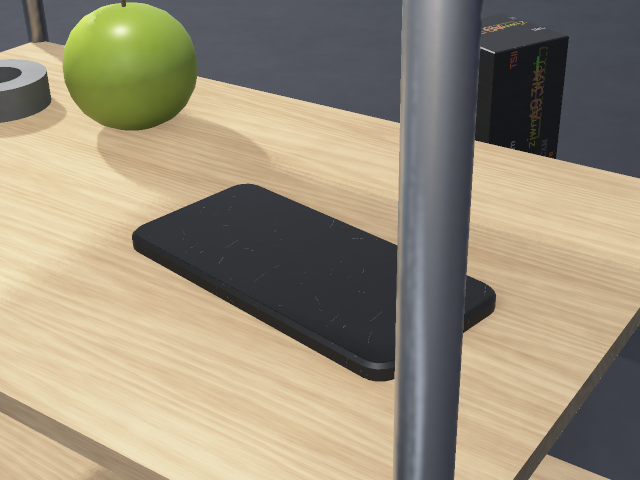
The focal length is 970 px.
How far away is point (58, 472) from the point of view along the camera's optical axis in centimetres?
58.8

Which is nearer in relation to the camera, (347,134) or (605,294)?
(605,294)

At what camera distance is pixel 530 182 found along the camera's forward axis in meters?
0.483

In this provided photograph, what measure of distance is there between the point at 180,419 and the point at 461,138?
7.05 inches

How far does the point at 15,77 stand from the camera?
600 mm

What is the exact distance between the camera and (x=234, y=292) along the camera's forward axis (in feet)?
1.260

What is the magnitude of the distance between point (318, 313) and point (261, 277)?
1.41 inches

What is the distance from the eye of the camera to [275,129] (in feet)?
1.807

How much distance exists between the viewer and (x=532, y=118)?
716 mm

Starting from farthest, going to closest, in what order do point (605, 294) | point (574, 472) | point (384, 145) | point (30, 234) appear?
1. point (574, 472)
2. point (384, 145)
3. point (30, 234)
4. point (605, 294)

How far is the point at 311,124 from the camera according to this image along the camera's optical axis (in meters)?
0.556

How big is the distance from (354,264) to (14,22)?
1.236 metres

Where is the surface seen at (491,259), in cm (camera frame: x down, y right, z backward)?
(0.8, 7.4, -41.7)

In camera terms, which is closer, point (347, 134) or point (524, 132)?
point (347, 134)

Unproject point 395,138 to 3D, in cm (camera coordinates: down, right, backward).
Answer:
(-5.6, 4.2, -53.6)

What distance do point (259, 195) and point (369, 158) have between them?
0.265 ft

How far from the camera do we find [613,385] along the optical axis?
2.194 feet
